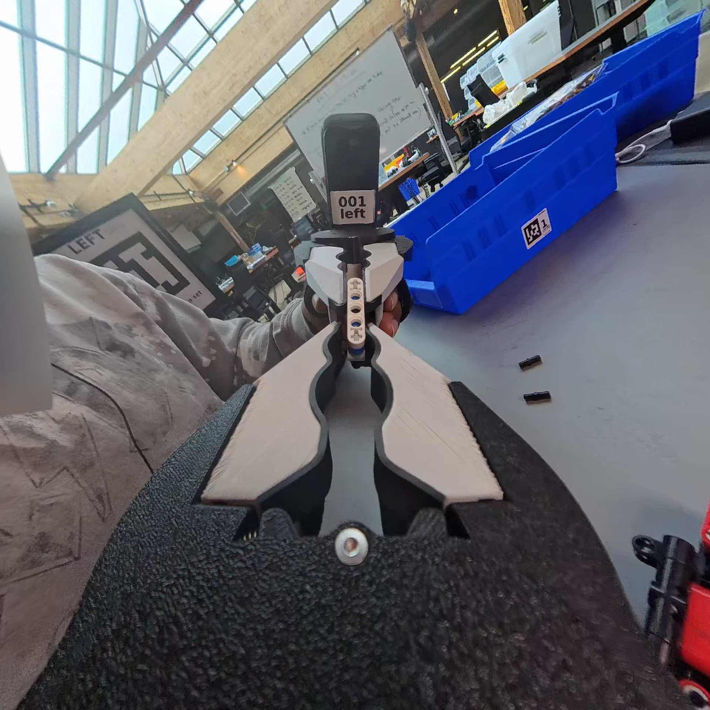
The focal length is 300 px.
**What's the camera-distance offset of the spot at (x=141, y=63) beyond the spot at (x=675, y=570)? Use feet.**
13.7

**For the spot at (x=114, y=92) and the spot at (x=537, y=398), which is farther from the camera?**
spot at (x=114, y=92)

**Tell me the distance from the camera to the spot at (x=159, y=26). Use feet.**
14.7

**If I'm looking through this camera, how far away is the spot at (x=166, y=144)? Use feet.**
15.3

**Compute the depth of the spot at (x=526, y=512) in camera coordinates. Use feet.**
0.2

